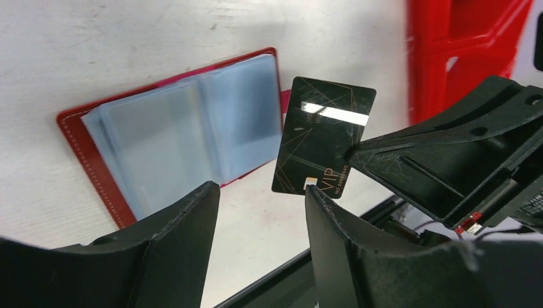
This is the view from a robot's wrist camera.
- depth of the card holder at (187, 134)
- approx. 0.207 metres
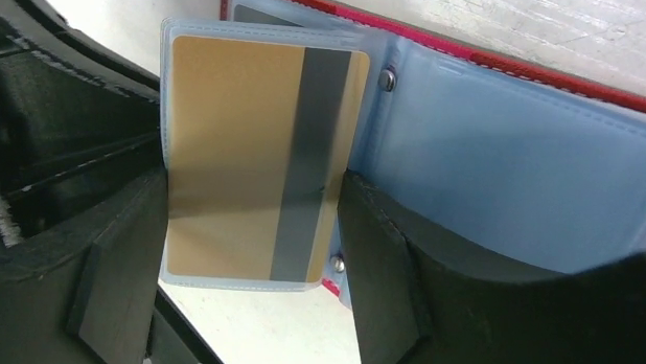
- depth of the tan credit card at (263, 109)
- approx. 0.129 metres
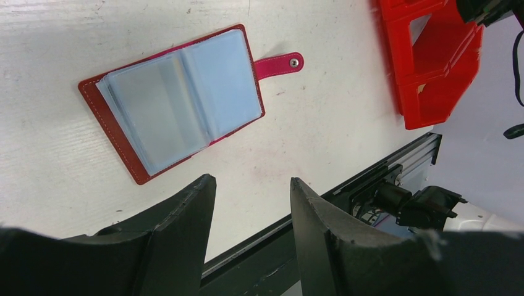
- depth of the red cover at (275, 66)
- approx. 0.295 metres
